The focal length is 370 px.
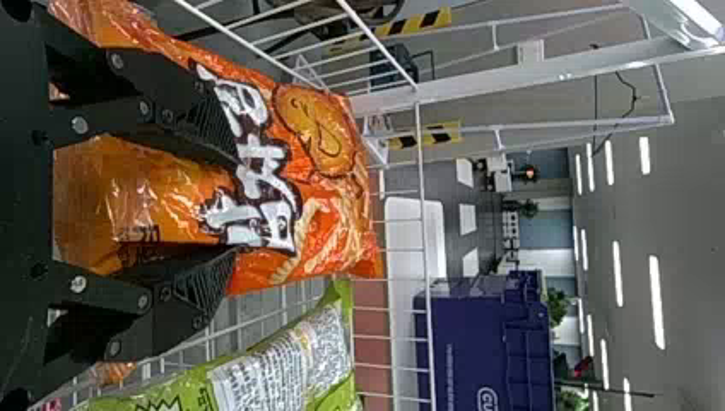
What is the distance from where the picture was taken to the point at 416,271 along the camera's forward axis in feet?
3.463

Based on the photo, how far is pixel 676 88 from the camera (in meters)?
1.547

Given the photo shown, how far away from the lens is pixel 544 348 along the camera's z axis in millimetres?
829

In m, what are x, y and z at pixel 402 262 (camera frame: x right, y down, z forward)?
(0.109, 0.161, 1.014)

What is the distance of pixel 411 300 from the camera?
39.42 inches

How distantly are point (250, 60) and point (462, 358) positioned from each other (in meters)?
1.570

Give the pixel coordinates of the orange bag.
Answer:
(294, 197)

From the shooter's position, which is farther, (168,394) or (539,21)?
(539,21)

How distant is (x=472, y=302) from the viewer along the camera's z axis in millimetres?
907

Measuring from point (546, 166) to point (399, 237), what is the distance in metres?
8.901

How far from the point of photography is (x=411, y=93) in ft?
1.122

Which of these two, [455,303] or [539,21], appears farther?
[539,21]

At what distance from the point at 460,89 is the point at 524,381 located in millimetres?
785

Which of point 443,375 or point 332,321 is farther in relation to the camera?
point 443,375

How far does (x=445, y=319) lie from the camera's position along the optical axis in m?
0.943

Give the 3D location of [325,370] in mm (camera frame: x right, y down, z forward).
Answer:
(-27, 120, 266)

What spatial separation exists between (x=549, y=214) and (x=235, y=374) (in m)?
9.780

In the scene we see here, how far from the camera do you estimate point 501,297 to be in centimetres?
87.7
